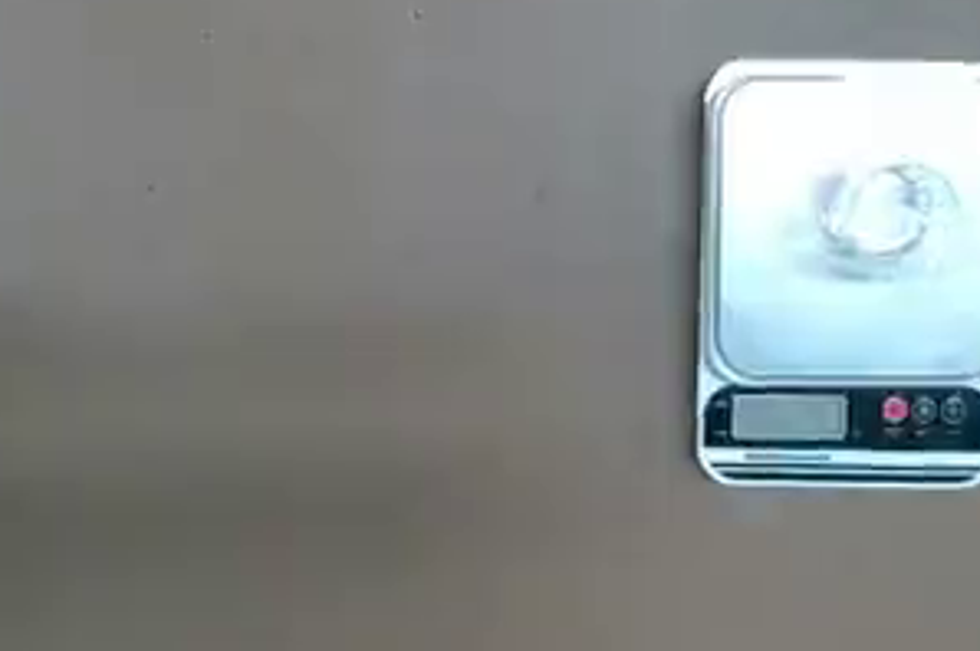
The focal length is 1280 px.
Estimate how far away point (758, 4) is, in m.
0.610
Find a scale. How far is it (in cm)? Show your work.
Pixel: (859, 179)
Edge pixels: (853, 486), (860, 65)
Apparent size = √((860 - 853)² + (486 - 65)²) = 421 px
Physical size ≈ 20.0 cm
Distance from the camera = focal length × physical size / apparent size = 1280 × 20.0 / 421 = 60.8 cm
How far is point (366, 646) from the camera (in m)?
0.641
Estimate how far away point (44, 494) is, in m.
0.637
